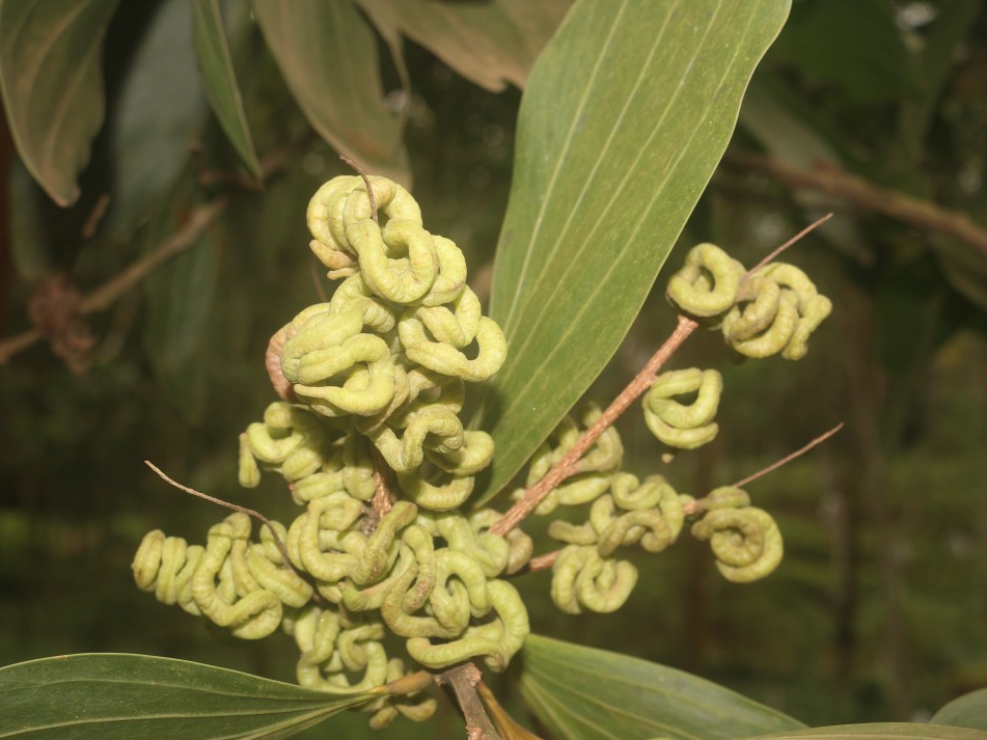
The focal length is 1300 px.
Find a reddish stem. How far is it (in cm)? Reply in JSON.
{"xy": [595, 430], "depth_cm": 36.4}
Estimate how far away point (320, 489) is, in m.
0.349
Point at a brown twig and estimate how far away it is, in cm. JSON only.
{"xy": [101, 294], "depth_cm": 61.5}
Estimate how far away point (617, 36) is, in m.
0.373
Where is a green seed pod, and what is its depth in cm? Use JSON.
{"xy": [682, 415], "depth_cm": 35.7}
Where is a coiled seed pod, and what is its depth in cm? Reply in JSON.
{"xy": [739, 536], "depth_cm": 37.7}
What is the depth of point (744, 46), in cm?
33.1
